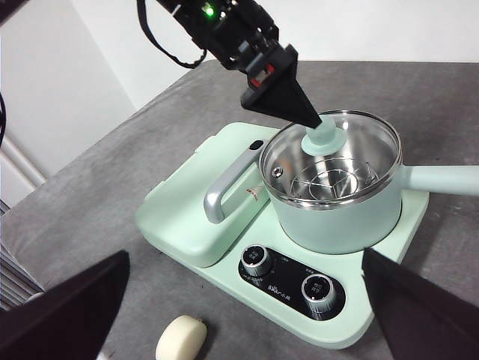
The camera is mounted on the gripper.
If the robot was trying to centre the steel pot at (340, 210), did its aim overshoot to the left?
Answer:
yes
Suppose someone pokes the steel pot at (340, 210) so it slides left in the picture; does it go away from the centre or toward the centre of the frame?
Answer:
toward the centre
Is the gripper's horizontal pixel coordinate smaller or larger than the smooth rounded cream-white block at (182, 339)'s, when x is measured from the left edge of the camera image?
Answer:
larger
